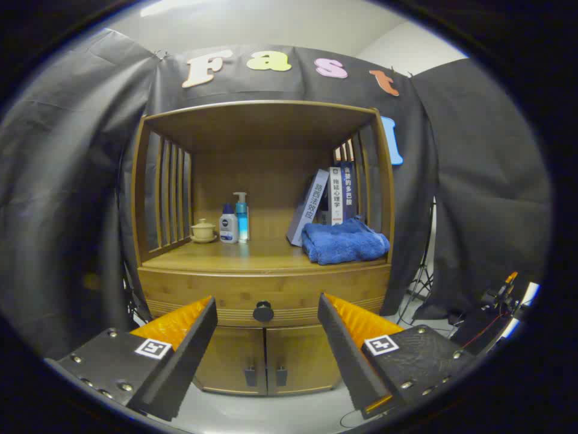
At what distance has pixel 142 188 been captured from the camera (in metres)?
0.341

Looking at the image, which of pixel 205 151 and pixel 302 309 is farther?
pixel 205 151

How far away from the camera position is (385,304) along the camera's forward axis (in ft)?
3.178

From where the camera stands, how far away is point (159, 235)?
0.424 m

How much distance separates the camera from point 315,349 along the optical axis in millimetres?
360

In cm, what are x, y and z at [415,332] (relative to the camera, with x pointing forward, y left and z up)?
(6.8, -6.7, -6.5)

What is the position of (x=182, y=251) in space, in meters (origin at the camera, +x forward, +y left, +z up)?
(0.471, 0.286, -0.106)

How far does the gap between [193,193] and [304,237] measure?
474 millimetres

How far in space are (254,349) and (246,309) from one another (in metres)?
0.138

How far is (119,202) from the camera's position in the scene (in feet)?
1.982

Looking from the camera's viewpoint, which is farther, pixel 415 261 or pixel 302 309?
pixel 415 261

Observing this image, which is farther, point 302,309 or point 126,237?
point 126,237

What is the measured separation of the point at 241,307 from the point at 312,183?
43.7 cm

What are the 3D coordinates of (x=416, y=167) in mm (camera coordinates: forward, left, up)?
(835, -668, 294)

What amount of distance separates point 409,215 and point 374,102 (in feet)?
2.246

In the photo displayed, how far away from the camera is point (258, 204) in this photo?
0.717 metres

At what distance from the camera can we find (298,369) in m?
0.366

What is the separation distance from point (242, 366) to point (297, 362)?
0.140m

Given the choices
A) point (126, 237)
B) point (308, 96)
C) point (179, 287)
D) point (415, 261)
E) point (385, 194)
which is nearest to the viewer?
point (179, 287)

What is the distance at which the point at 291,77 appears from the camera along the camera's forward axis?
28.18 inches

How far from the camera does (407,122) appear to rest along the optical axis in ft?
2.668

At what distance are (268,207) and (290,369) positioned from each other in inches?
24.34

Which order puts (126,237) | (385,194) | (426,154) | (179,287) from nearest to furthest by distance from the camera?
1. (179,287)
2. (385,194)
3. (126,237)
4. (426,154)
